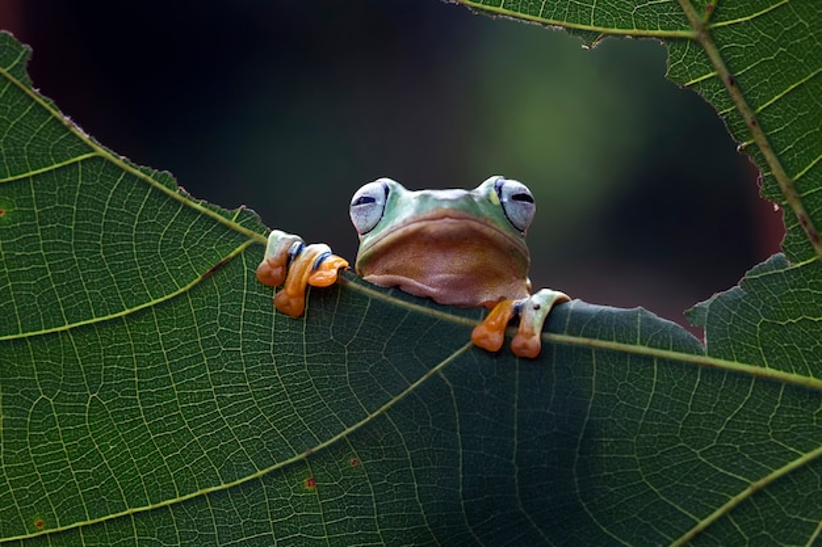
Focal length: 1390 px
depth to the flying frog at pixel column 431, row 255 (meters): 0.19
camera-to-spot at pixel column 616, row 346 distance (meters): 0.14
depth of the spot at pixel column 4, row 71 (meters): 0.14
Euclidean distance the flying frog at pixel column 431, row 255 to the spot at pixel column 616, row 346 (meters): 0.05
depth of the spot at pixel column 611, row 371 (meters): 0.14
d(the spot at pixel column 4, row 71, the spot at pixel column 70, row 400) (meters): 0.03
